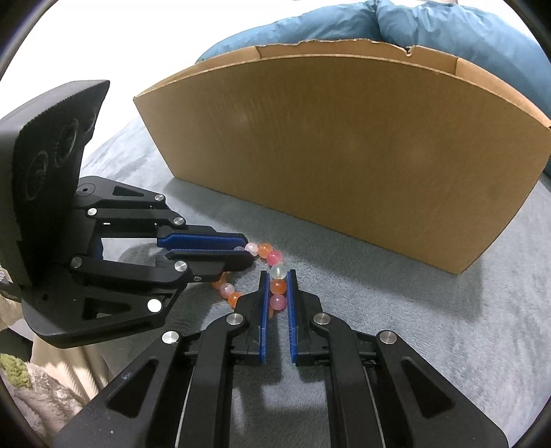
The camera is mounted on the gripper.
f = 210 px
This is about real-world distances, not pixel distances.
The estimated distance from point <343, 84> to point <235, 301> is 119 mm.
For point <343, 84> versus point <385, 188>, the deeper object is point <385, 188>.
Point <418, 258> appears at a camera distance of 112 mm.
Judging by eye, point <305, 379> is 87 mm from the camera.
